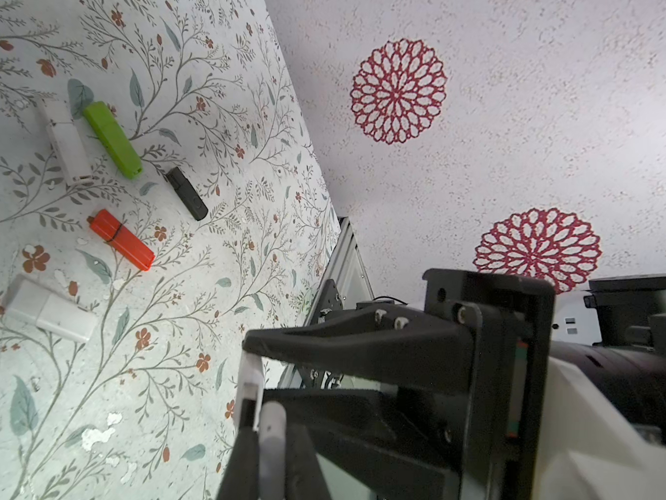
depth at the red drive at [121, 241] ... 0.24 m.
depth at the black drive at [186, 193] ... 0.32 m.
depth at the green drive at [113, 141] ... 0.25 m.
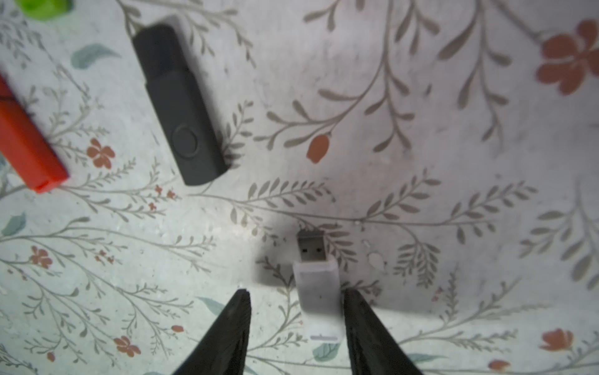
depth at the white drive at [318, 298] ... 0.10 m.
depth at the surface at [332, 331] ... 0.11 m.
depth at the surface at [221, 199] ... 0.10 m.
